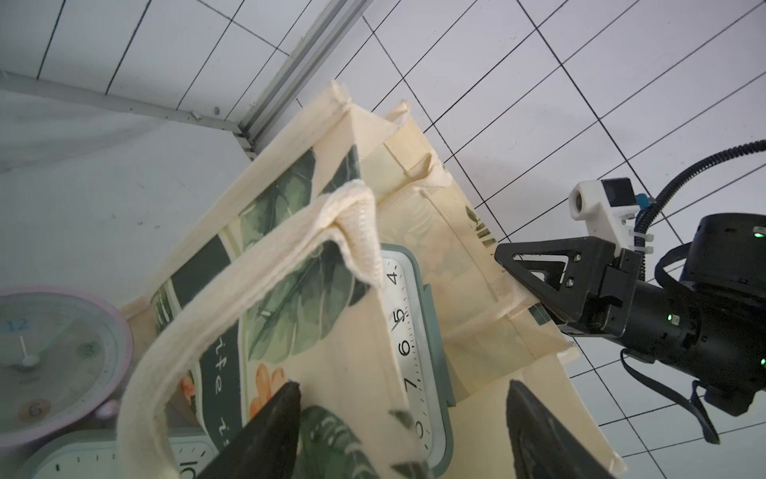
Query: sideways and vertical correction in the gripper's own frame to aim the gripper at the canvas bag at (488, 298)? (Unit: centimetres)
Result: right by 9.0 cm, then down by 8.0 cm
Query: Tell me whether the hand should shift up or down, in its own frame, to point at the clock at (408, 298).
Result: down
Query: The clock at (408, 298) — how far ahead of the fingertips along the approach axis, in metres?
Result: 0.107 m
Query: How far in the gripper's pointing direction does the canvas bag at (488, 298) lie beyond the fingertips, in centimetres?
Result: 15.1 cm
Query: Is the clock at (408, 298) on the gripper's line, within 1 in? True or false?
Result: false
